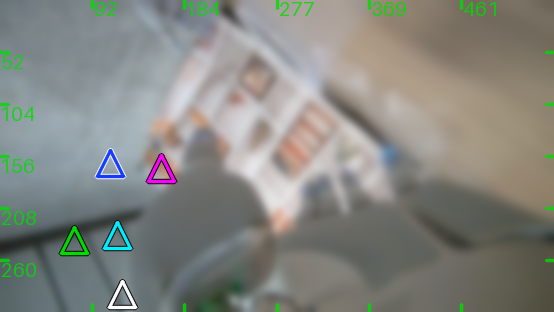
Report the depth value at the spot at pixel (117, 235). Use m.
1.386 m
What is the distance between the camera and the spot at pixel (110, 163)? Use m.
1.166 m
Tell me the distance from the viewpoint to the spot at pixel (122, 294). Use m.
1.170 m
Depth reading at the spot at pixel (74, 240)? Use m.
1.205 m
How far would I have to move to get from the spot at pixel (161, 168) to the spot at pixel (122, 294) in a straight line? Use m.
0.781 m
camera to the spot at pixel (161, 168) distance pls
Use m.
1.049 m
